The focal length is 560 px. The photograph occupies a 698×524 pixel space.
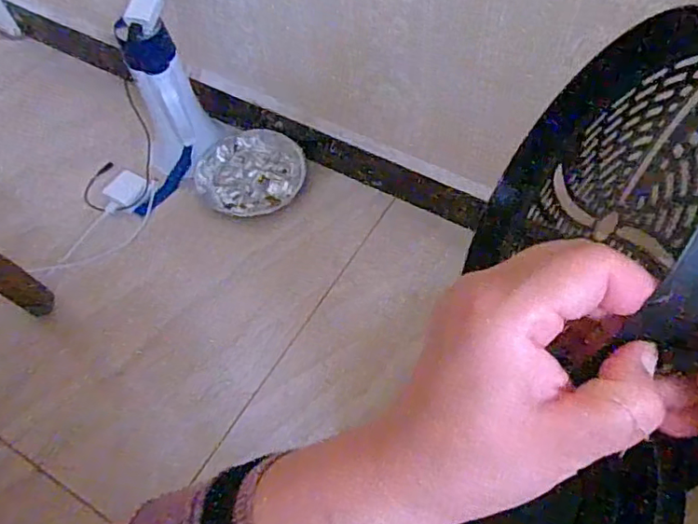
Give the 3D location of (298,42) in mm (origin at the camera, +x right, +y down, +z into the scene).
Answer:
(-71, -311, 800)

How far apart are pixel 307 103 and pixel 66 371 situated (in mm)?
512

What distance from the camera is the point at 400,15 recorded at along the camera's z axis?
2.133 ft

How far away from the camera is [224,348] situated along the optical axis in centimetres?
80.1

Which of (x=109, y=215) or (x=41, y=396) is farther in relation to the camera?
(x=109, y=215)

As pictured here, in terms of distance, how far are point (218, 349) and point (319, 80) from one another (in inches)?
16.27

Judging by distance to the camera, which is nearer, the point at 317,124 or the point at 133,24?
the point at 133,24

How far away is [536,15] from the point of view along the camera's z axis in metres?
0.547

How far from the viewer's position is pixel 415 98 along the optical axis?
28.59 inches

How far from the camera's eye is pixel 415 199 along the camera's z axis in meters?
0.792

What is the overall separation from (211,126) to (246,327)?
340 millimetres

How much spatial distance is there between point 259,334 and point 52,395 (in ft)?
0.923

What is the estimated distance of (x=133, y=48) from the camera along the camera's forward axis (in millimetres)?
797

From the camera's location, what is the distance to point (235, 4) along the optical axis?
2.646 ft

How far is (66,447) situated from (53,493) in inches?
2.26

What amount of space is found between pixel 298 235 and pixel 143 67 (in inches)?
12.72

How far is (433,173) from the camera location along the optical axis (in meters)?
0.766

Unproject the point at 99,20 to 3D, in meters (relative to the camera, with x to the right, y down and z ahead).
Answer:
(-0.460, -0.445, 1.069)

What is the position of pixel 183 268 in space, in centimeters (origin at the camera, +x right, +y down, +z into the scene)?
(-25.0, 1.1, 86.5)

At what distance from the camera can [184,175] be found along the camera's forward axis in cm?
92.0

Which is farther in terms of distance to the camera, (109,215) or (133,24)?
(109,215)
